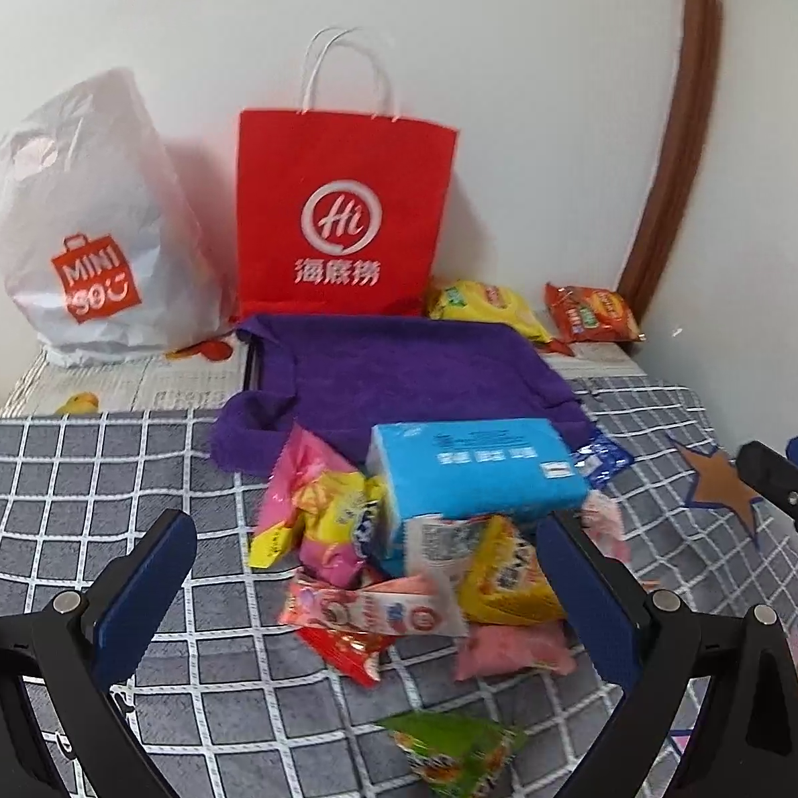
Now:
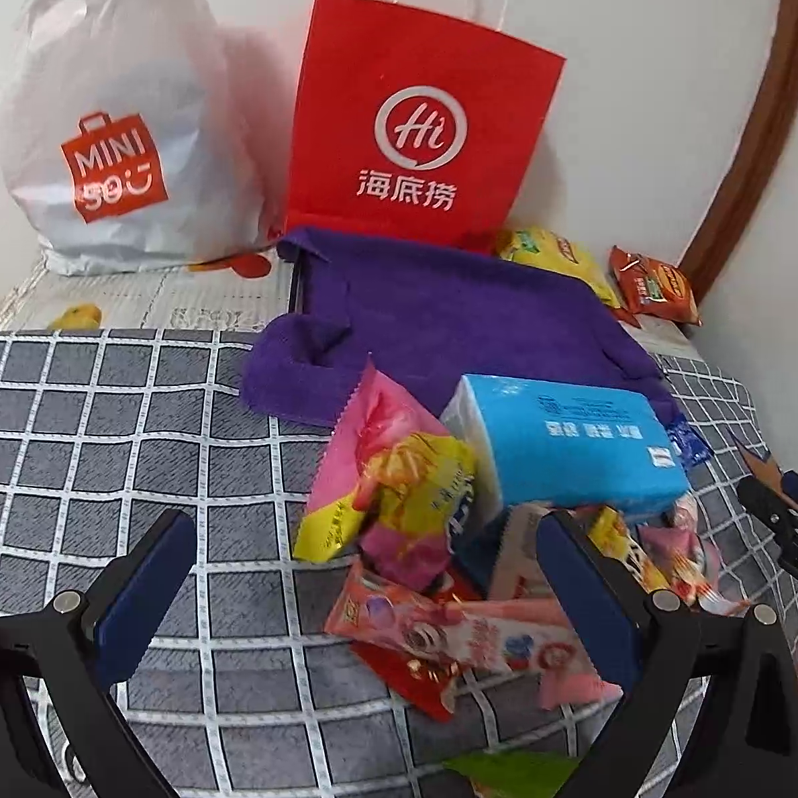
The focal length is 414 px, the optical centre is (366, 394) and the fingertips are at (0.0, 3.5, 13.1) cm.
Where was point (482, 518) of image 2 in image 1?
[390, 531]
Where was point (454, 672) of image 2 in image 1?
[373, 645]
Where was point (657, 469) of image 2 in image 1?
[551, 480]
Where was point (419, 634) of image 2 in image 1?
[331, 610]
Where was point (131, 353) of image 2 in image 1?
[125, 431]
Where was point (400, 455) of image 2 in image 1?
[313, 487]
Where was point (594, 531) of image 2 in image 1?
[486, 536]
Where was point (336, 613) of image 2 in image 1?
[285, 609]
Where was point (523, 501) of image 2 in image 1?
[416, 515]
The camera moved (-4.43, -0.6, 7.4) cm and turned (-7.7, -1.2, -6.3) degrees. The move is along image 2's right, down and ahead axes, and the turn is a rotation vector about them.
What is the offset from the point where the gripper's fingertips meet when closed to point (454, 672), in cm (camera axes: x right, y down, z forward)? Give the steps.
In image 1: (373, 645)
Lens distortion: too large to triangulate
Depth by eye ≈ 14.9 cm
Right of the camera ≈ 3.9 cm
Down from the camera ≈ 12.2 cm
Offset = (right, down, depth) − fingertips = (3.9, 12.2, 14.9) − (0.0, 3.5, 13.1) = (3.9, 8.7, 1.8) cm
Between the fingers? no
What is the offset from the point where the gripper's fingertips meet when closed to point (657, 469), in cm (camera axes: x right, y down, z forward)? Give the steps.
In image 1: (551, 480)
Lens distortion: too large to triangulate
Depth by eye ≈ 20.6 cm
Right of the camera ≈ 18.0 cm
Down from the camera ≈ 4.6 cm
Offset = (right, down, depth) − fingertips = (18.0, 4.6, 20.6) − (0.0, 3.5, 13.1) = (18.0, 1.1, 7.5) cm
Between the fingers? no
